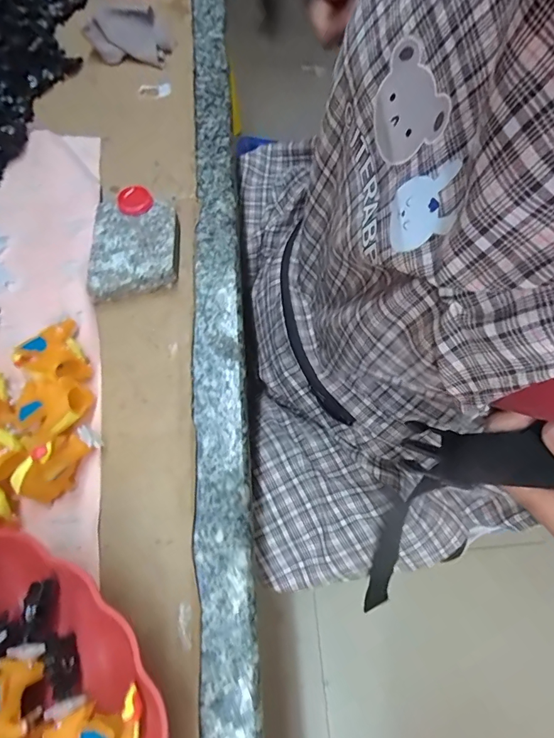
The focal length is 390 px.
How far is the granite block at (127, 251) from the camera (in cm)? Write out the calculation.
Edge pixels: (107, 199), (107, 301)
Real span: about 7.7 cm
Apparent span = 301 - 199 = 102 px
Distance from the camera = focal length * real span / apparent span = 390 * 7.7 / 102 = 29.4 cm
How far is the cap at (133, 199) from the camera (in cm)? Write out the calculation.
Edge pixels: (116, 201), (154, 201)
Real span: about 2.9 cm
Apparent span = 154 - 116 = 38 px
Distance from the camera = focal length * real span / apparent span = 390 * 2.9 / 38 = 29.8 cm
